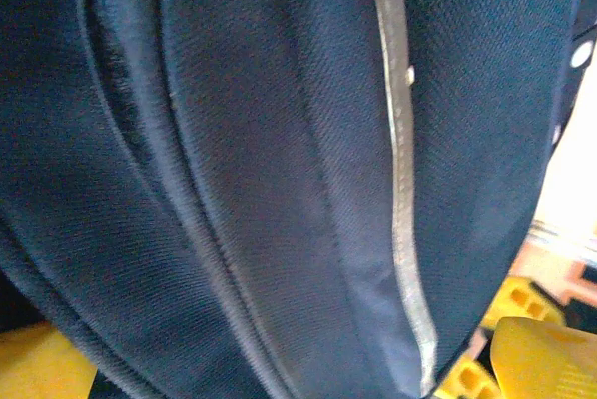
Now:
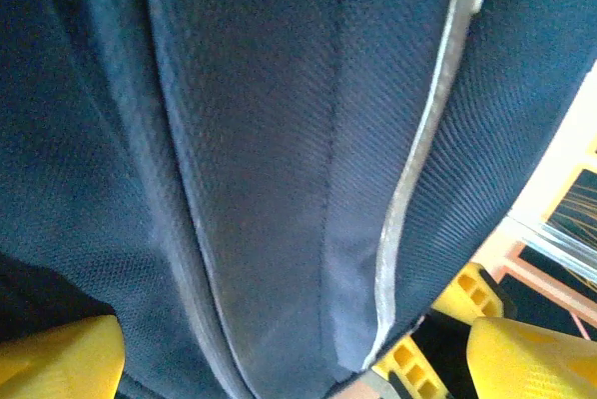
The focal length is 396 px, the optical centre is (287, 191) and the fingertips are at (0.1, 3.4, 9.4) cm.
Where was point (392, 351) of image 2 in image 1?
[455, 375]
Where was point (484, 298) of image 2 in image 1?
[542, 310]
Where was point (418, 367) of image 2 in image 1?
[487, 389]
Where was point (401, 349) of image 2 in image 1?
[466, 372]
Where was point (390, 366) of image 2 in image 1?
[458, 391]
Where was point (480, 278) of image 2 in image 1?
[532, 292]
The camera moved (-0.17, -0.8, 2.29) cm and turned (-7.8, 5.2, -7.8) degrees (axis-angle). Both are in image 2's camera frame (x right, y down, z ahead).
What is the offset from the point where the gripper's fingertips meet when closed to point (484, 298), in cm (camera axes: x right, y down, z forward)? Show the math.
In image 1: (542, 310)
Lens distortion: small
Corrected for the turn = (542, 310) rotated by (7.8, -5.2, 7.8) degrees = (473, 277)
Disparity in y = 277 - 298 = -21 px
Pixels from centre = 277 - 191 = 86 px
Depth = (focal length * move down - pixels from centre * move ahead) / disparity = (396 * (-0.8) - 86 * 2.29) / (-21) = (-316.8 - 196.94) / (-21) = -513.74 / (-21) = 24.5 cm
Right of the camera = (x - centre x) * depth / focal length = (484 - 287) * 24.5 / 396 = 12.2 cm
Down from the camera = (y - centre y) * depth / focal length = (298 - 191) * 24.5 / 396 = 6.6 cm
Offset = (right, down, depth) - fingertips = (12.2, 6.6, 24.5) - (0.1, 3.4, 9.4) = (12.1, 3.2, 15.1) cm
Between the fingers? no
